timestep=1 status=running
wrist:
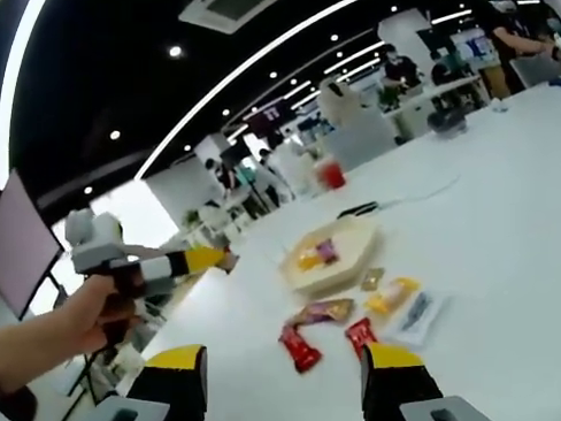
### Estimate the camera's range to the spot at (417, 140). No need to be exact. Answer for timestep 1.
Somewhere near 3 feet.

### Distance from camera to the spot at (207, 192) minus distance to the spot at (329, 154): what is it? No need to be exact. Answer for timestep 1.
15 feet farther.

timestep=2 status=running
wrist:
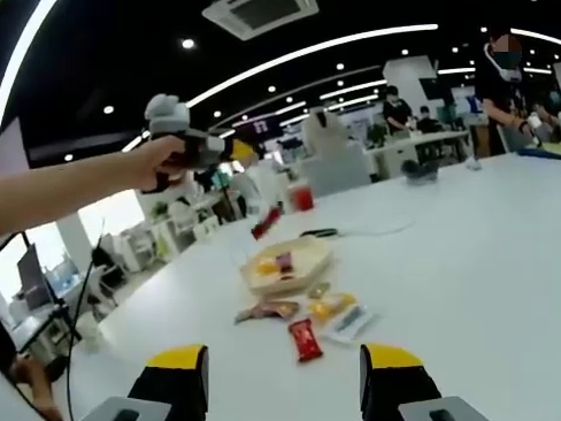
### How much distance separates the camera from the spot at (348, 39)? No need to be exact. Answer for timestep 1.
15 feet from the camera.

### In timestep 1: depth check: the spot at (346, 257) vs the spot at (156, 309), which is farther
The spot at (156, 309) is further away.

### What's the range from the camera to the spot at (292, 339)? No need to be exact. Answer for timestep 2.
1 foot.

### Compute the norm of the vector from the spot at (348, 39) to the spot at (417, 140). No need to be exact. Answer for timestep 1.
Close to 18 feet.

